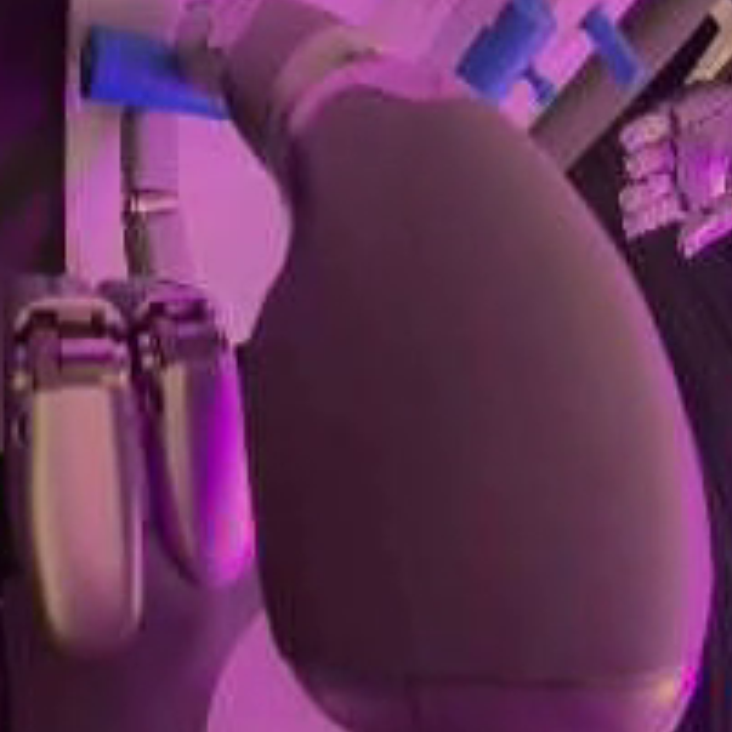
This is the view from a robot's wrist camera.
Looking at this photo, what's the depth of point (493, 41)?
From the lens, point (493, 41) is about 16.8 centimeters away.
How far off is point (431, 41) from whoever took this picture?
The depth of point (431, 41) is 17.4 centimeters.
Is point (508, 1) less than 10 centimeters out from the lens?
No
